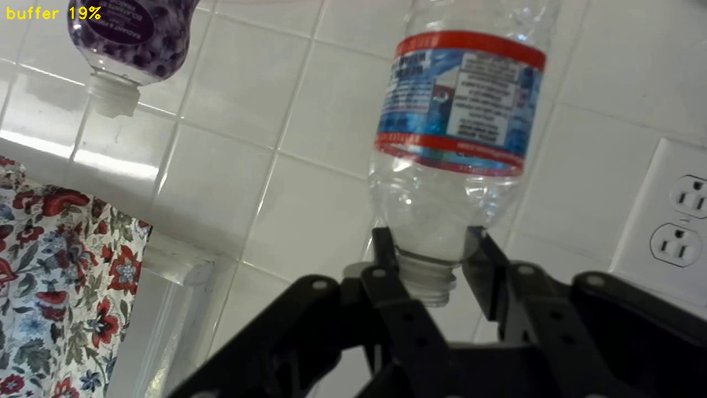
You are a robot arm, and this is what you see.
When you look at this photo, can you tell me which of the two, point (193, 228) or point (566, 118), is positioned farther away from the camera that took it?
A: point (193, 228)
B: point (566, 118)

A

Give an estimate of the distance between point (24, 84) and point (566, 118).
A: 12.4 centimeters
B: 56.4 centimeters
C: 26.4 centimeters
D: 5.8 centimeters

B

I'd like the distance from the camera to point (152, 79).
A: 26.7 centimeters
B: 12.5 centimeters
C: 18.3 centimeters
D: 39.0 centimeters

A

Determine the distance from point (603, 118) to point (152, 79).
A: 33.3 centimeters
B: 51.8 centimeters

A

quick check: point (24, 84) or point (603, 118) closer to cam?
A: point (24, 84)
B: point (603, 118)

B

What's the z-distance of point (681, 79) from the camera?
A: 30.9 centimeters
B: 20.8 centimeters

A

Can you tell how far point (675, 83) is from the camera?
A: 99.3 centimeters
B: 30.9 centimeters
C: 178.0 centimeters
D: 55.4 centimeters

B

